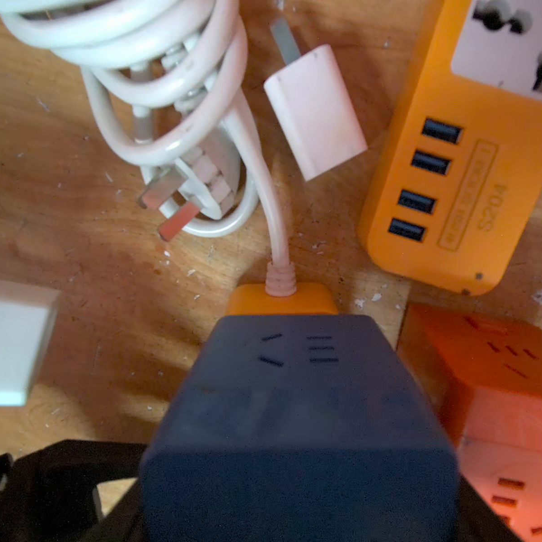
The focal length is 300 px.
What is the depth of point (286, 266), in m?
0.127
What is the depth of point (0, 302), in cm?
8.2
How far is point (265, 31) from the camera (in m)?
0.121
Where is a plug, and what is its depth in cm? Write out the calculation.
Pixel: (307, 95)
Edges: (273, 108), (342, 78)
Span in pixels = sqrt((342 - 273)^2 + (108 - 78)^2) = 75 px
Physical span: about 2.5 cm
Distance = focal length * physical span / span in pixels = 300 * 2.5 / 75 = 10.0 cm
